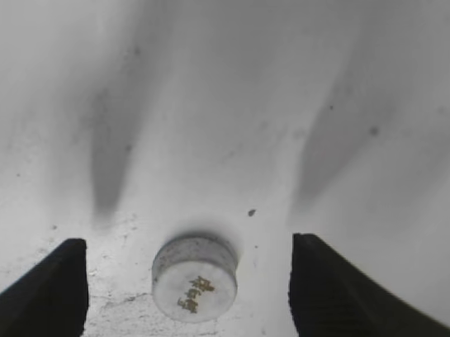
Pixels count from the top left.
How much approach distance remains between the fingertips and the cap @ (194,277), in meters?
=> 0.007m
